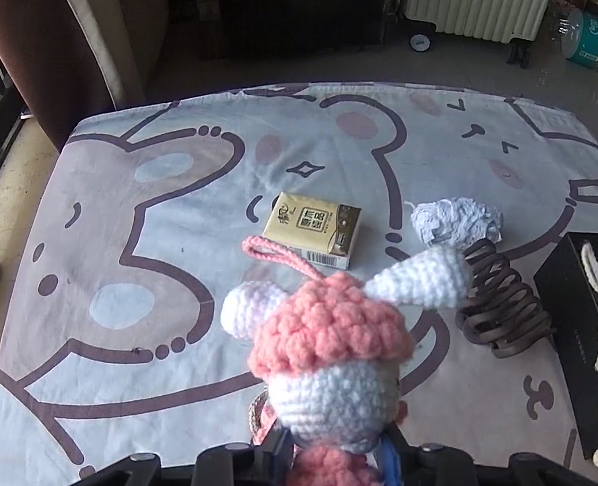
does the camera sit more than 20 inches from the spot at pixel column 522, row 244 no
What's the camera's distance to the spot at pixel column 357, row 253? Reply in plain English. Seen from the camera, the spot at pixel column 357, row 253 lies at a depth of 14.6 inches.
Which of these two is further from the camera: the spot at pixel column 152, row 146, the spot at pixel column 462, row 439? Reply in plain English. Of the spot at pixel column 152, row 146 and the spot at pixel column 462, row 439, the one with the larger depth is the spot at pixel column 152, row 146.
I'm checking: the spot at pixel column 203, row 369 further than 5 inches from the camera? yes
Does the spot at pixel column 305, row 203 appear deeper in the image than the spot at pixel column 165, row 481? yes
Please determine how far apart the spot at pixel column 165, row 481 and the spot at pixel column 522, row 244 are. Reply in plain English. In the real scene, the spot at pixel column 165, row 481 and the spot at pixel column 522, row 244 are separated by 15.3 inches, point to point.
